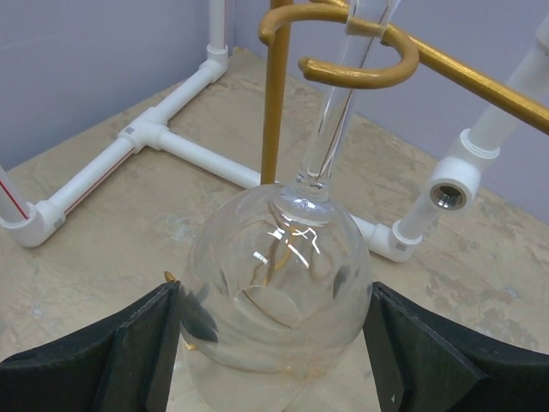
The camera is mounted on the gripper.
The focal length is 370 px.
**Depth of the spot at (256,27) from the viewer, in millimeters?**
641 mm or so.

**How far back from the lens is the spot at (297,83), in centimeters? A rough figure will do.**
Approximately 64 cm.

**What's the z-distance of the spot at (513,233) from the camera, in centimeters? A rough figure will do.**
About 48 cm.

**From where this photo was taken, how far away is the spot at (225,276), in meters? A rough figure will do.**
That's 0.12 m.

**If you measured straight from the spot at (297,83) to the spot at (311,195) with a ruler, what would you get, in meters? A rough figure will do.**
My estimate is 0.56 m.

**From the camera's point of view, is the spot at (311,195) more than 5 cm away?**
Yes.

